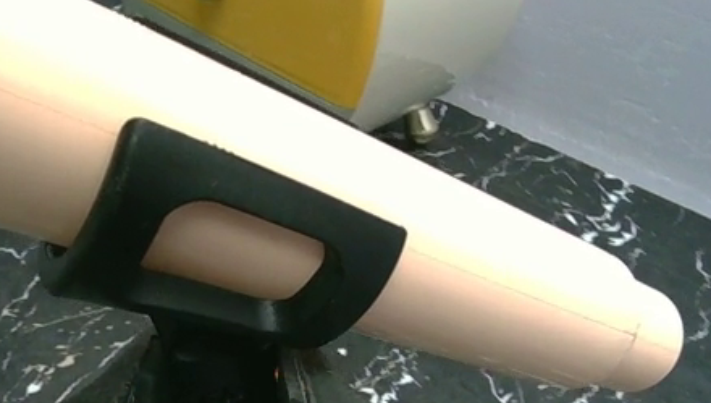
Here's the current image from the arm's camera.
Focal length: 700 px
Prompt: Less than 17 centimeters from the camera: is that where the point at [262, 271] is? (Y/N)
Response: Y

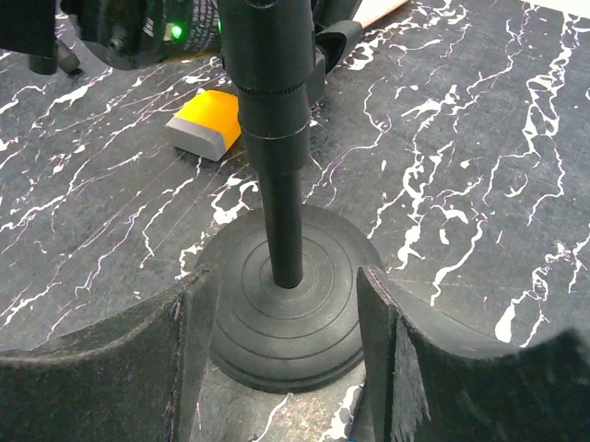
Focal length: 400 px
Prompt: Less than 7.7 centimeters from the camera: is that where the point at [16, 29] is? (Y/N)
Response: N

